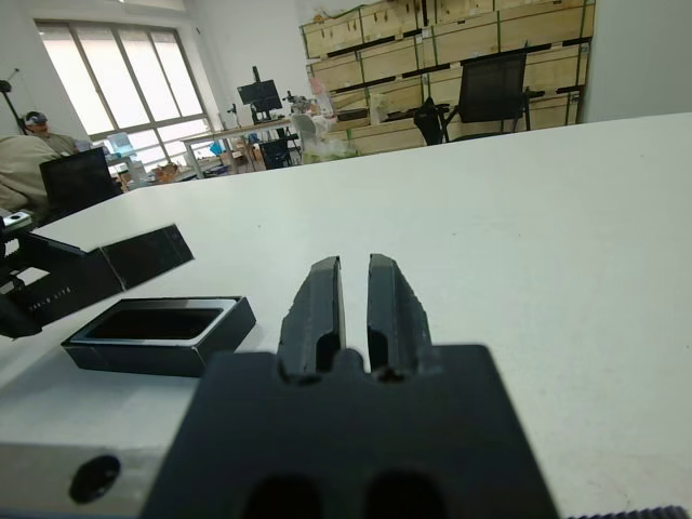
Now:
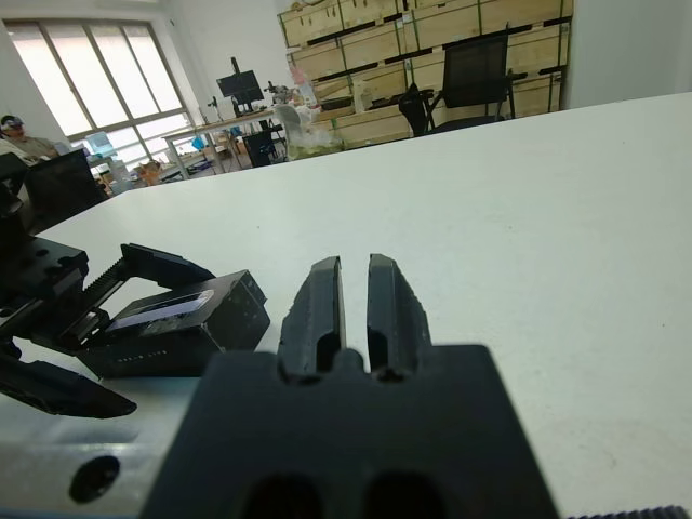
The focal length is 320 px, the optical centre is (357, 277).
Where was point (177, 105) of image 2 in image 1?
[198, 110]
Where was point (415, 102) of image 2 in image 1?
[431, 115]
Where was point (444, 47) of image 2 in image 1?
[462, 63]
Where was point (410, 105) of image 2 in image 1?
[425, 118]
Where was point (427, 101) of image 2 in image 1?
[442, 115]
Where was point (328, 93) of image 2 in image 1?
[345, 104]
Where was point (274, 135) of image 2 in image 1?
[290, 144]
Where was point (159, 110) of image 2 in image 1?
[180, 115]
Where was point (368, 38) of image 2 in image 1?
[387, 52]
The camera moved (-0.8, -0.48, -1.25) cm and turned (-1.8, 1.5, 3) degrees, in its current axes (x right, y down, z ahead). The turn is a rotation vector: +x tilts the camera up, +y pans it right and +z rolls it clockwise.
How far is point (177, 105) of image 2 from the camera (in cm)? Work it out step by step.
Same point in image 1: (198, 110)
Lens distortion: small
With the camera's turn undone = (198, 110) rotated by (1.8, -1.5, -3) degrees = (175, 104)
Disparity in x = 175 - 177 = -2 px, too small to triangulate
Depth by eye ≈ 443.9 cm
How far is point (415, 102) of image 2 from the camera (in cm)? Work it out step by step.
Same point in image 1: (431, 115)
Lens distortion: small
With the camera's turn undone = (431, 115) rotated by (1.8, -1.5, -3) degrees = (414, 100)
Disparity in y = 100 - 102 = -2 px, too small to triangulate
Depth by eye ≈ 217.8 cm
